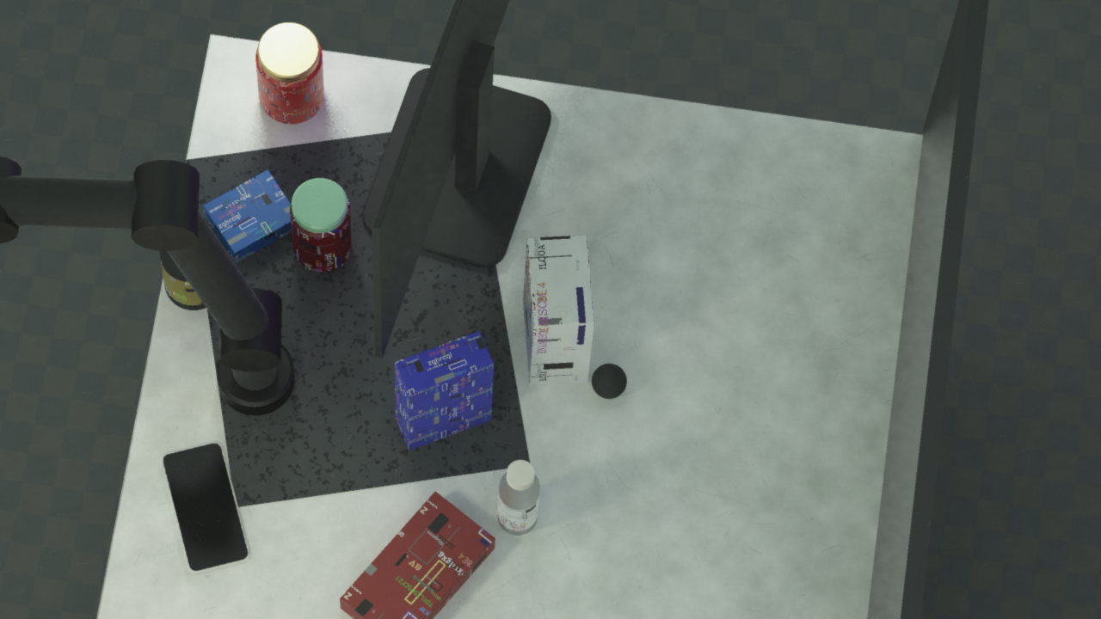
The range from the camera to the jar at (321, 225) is 4.31 meters.
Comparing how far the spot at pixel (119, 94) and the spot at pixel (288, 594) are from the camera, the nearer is the spot at pixel (288, 594).
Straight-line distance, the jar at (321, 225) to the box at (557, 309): 0.29 meters.
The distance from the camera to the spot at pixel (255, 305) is 4.16 meters.
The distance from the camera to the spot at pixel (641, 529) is 4.32 meters.
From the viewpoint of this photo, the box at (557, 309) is 4.23 meters away.
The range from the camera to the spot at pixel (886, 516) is 4.22 meters.
